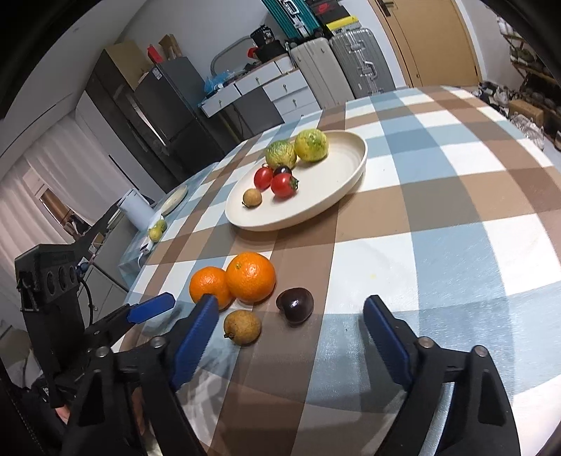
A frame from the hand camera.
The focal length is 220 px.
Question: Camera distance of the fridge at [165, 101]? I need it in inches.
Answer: Approximately 70.8 in.

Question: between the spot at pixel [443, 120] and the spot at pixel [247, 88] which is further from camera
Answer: The more distant is the spot at pixel [247, 88].

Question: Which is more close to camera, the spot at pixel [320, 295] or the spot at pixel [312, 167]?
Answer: The closer one is the spot at pixel [320, 295].

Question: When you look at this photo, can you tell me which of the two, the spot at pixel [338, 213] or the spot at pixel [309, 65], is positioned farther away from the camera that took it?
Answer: Farther: the spot at pixel [309, 65]

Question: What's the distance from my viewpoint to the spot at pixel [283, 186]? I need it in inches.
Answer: Approximately 9.9 in.

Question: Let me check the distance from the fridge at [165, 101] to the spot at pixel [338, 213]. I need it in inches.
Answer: Roughly 107.3 in.

